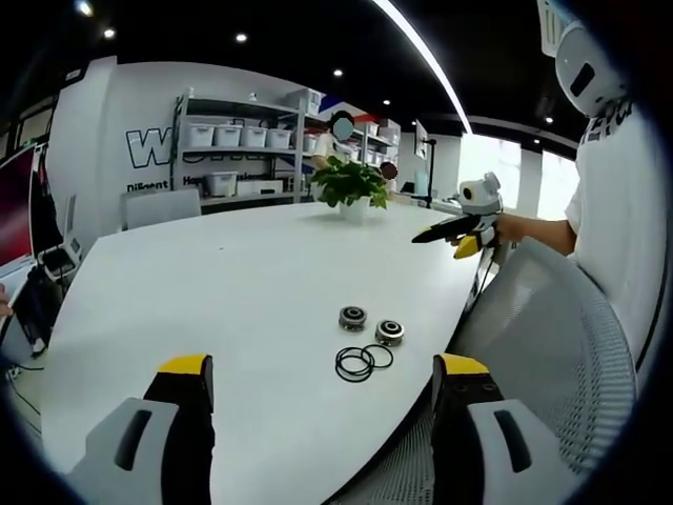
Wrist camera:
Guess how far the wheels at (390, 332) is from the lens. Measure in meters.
0.284 m.

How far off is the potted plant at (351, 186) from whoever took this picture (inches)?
37.5 in.

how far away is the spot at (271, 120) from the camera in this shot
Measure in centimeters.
262.6 cm.

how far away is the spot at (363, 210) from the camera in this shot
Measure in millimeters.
1028 mm.

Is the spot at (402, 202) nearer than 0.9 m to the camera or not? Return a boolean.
False

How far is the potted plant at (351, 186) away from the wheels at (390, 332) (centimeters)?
78.6 cm.

